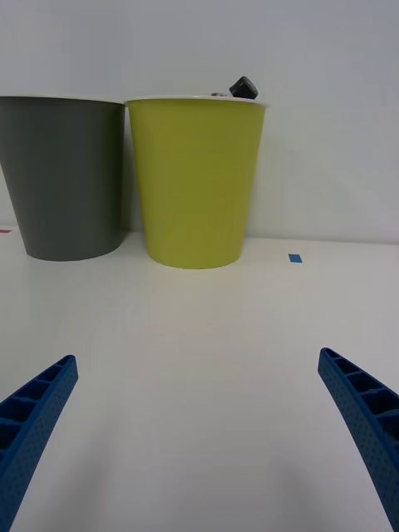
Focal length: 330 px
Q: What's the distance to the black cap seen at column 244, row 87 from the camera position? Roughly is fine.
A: 0.40 meters
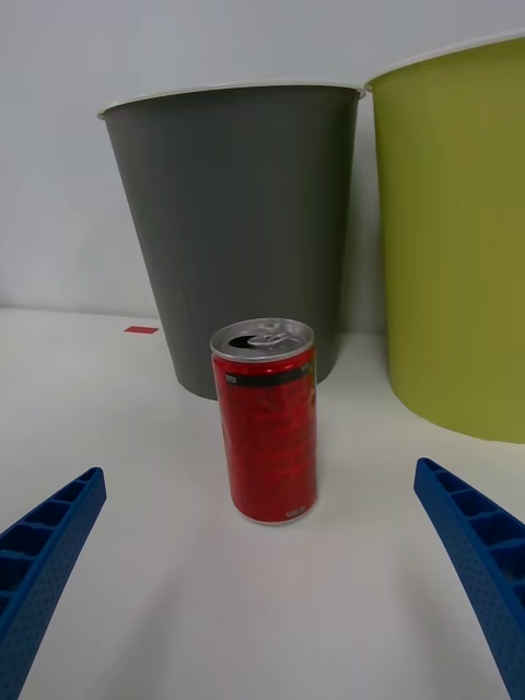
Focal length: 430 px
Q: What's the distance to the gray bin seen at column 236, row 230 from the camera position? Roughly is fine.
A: 0.29 meters
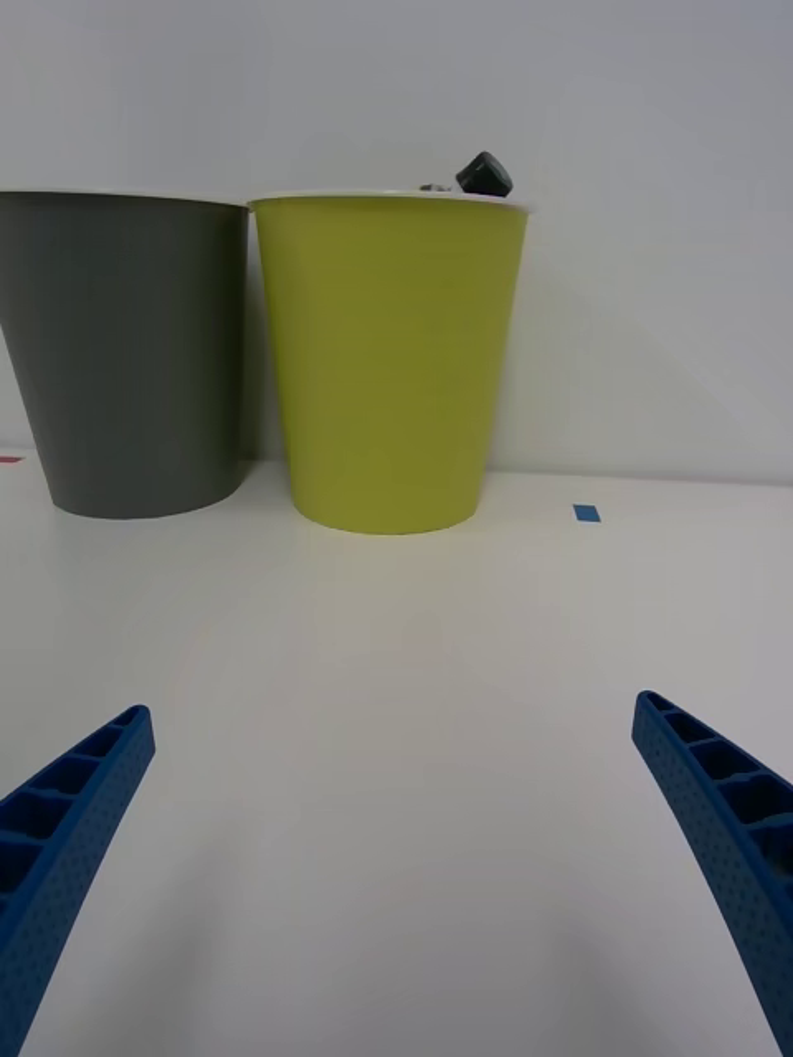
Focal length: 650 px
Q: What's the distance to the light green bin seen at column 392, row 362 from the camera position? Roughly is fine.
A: 0.43 meters
